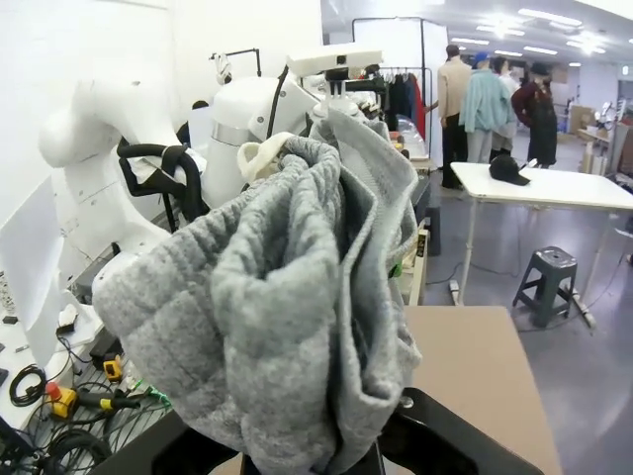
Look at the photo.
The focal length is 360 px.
> Quick one: depth of the spot at 516,451?
Options: 0.47 metres | 0.17 metres | 0.34 metres | 0.24 metres
0.47 metres
> Quick one: depth of the spot at 165,39?
Options: 5.61 metres | 2.04 metres | 1.23 metres | 3.38 metres
3.38 metres
> Estimate, in the real 3D scene, the distance from the spot at 165,39 to the spot at 369,25.
Options: 2.40 metres | 1.11 metres | 0.52 metres
2.40 metres
> Estimate, in the real 3D scene, the distance from the spot at 520,173 to the spot at 600,311.
Options: 2.17 metres | 1.26 metres | 0.73 metres
1.26 metres
> Which one's further back, the spot at 600,311 or the spot at 369,25?
Options: the spot at 600,311 | the spot at 369,25
the spot at 369,25
